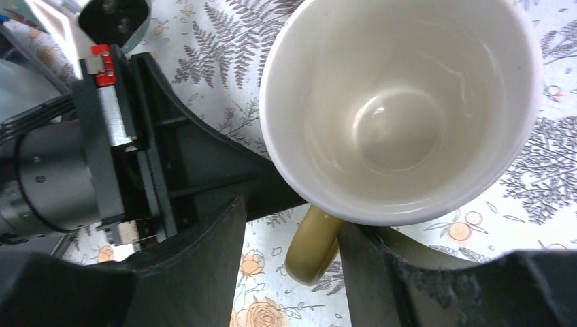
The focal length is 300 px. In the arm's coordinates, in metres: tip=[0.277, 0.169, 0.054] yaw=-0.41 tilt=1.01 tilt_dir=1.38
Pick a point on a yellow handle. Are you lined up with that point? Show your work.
Yellow handle: at (313, 248)
Where the gripper would land, going straight down: (316, 201)
Error right in the picture: about 0.019 m
Error up in the picture: about -0.017 m
Picture right, in the arm's axes = (cos(yaw), sin(yaw)) = (cos(-0.41), sin(-0.41)) = (0.917, -0.399)
Picture up, in the arm's axes = (-sin(yaw), cos(yaw)) = (0.399, 0.917)
Move = error right * picture right + error up * picture up = 0.019 * (0.917, -0.399) + (-0.017) * (0.399, 0.917) = (0.011, -0.023) m
Target = tip + move = (0.277, 0.169) + (0.011, -0.023) = (0.288, 0.146) m
Length of the move = sqrt(0.011^2 + (-0.023)^2) = 0.025 m
Lined up (within 0.02 m)? 0.025 >= 0.02, so no
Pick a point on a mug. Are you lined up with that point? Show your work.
Mug: at (401, 88)
Where the gripper would land, going straight down: (316, 201)
Error right in the picture: about 0.055 m
Error up in the picture: about 0.051 m
Picture right, in the arm's axes = (cos(yaw), sin(yaw)) = (cos(-0.41), sin(-0.41)) = (0.917, -0.399)
Picture up, in the arm's axes = (-sin(yaw), cos(yaw)) = (0.399, 0.917)
Move = error right * picture right + error up * picture up = 0.055 * (0.917, -0.399) + 0.051 * (0.399, 0.917) = (0.071, 0.025) m
Target = tip + move = (0.277, 0.169) + (0.071, 0.025) = (0.348, 0.194) m
Length of the move = sqrt(0.071^2 + 0.025^2) = 0.075 m
Lined up (within 0.02 m)? 0.075 >= 0.02, so no
